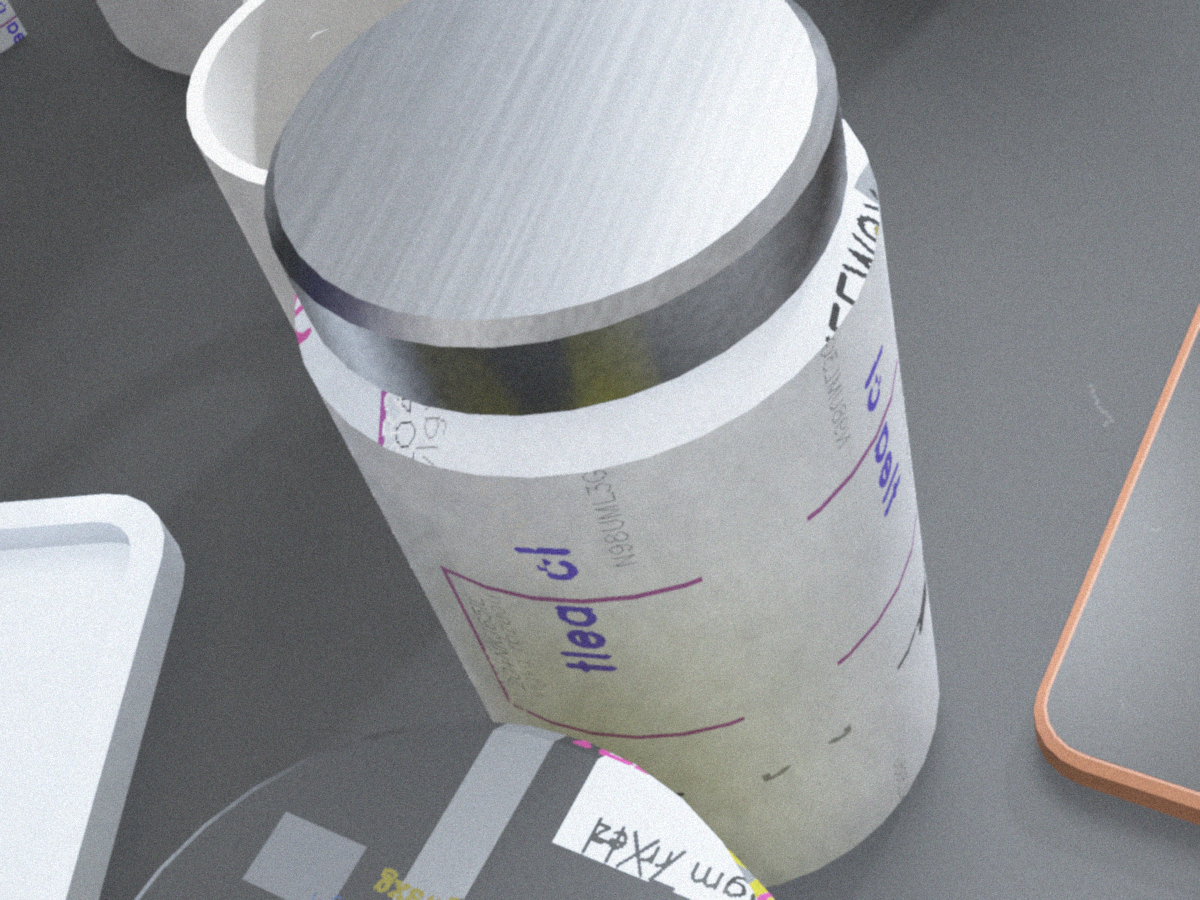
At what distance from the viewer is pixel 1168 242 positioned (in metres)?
0.337

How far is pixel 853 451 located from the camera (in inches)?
8.04

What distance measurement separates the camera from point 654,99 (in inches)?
7.43

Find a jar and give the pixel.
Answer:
[630,389]

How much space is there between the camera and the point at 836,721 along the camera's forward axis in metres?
0.238

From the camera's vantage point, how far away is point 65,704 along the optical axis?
321mm

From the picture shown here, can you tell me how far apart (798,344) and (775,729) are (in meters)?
0.067

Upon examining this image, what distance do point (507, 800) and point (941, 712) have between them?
0.399 ft

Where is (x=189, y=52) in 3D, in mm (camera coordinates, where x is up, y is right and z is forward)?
(102, -105, 433)

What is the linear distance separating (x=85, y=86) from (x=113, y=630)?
194mm

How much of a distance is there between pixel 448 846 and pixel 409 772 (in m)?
0.011

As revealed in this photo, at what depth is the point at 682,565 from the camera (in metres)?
0.198

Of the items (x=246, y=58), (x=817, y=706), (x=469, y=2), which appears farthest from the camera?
(x=246, y=58)

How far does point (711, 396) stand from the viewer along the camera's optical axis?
0.183 metres

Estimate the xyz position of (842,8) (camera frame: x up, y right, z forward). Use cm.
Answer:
(10.6, 5.8, 40.6)

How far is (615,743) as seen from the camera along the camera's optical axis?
23.1 cm

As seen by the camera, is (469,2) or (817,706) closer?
(469,2)

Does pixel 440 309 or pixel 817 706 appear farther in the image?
pixel 817 706
